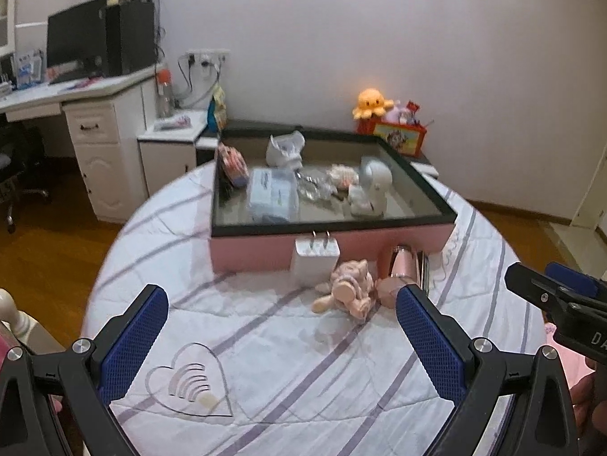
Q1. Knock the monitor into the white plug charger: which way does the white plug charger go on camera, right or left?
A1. right

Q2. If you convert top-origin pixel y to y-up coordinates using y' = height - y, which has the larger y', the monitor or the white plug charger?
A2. the monitor

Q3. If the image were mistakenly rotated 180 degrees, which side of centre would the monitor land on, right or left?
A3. right

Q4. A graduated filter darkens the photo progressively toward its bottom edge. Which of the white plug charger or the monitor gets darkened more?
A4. the white plug charger

